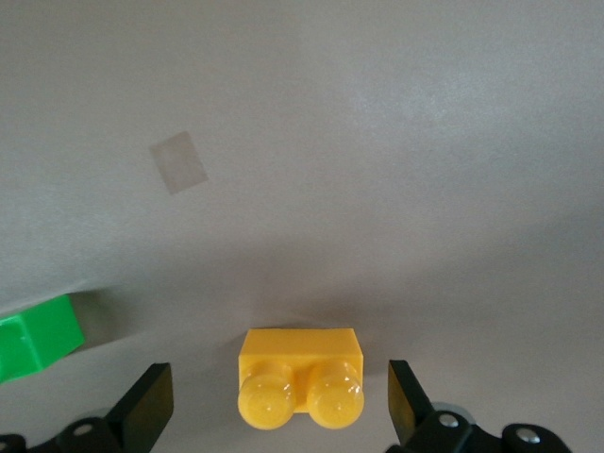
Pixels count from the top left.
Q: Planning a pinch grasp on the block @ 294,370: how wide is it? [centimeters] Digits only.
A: 6.0
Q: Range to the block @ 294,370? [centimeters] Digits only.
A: 18.3
